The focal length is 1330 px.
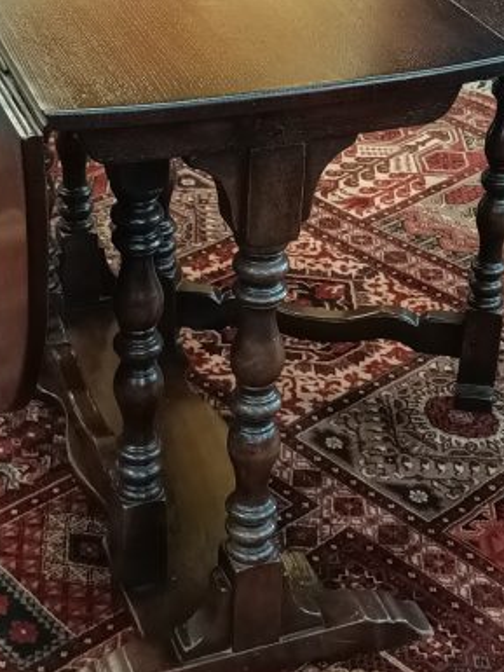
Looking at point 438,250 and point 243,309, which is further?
point 438,250

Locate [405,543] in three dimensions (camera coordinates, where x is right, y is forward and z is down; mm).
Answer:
(217, 1903, 291)

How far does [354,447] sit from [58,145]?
2.17 feet

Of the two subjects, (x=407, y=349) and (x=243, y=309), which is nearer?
(x=243, y=309)

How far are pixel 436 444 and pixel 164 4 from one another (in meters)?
0.96

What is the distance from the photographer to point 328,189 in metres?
2.83

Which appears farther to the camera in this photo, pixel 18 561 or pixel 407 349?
pixel 407 349

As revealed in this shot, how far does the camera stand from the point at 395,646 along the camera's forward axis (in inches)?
68.4

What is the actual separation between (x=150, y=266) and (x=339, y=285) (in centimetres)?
97

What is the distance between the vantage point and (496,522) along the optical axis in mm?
1941

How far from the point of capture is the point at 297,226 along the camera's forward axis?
137 cm

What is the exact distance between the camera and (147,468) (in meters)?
1.70

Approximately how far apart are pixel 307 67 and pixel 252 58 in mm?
56

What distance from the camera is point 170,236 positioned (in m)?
2.05

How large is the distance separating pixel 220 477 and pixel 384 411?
1.30 feet

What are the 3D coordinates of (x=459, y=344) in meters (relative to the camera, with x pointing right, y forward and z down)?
(0.33, 2.14, 0.01)

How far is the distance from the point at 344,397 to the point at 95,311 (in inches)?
17.0

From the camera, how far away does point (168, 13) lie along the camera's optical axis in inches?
53.8

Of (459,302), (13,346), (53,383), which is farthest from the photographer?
(459,302)

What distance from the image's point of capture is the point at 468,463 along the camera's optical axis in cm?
206

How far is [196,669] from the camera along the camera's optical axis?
5.39 ft

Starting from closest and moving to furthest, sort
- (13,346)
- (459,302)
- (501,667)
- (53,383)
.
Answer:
(13,346)
(501,667)
(53,383)
(459,302)

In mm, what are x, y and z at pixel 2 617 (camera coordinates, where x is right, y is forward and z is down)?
(-322, 1781, 361)
